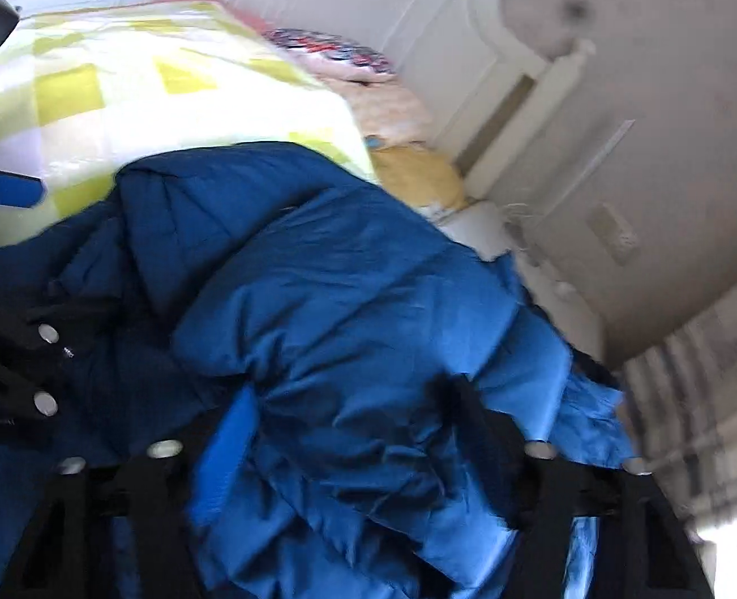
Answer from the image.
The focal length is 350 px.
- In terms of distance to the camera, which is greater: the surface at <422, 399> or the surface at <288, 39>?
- the surface at <288, 39>
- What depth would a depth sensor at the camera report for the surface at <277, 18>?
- 1.018m
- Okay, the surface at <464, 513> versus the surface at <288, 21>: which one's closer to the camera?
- the surface at <464, 513>
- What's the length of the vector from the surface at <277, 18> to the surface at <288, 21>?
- 0.071m
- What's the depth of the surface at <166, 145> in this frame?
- 0.205m
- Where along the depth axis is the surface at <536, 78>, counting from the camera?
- 0.703m
